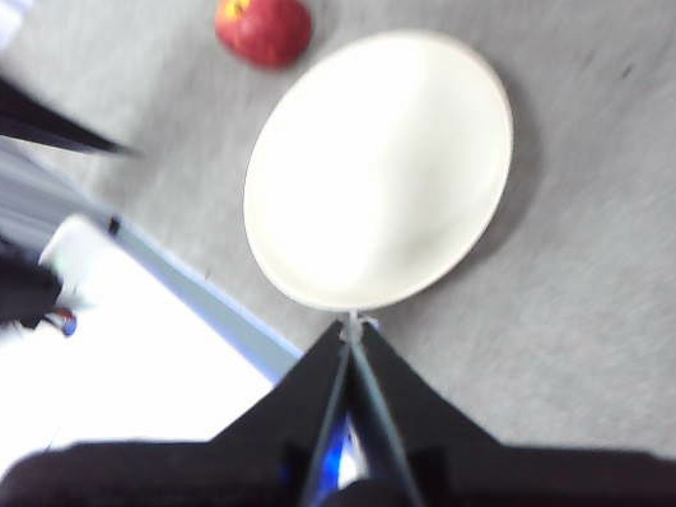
range to the apple seen at (261,19) (inches): 17
L/R offset to the apple seen at (261,19) (inches): 3 left
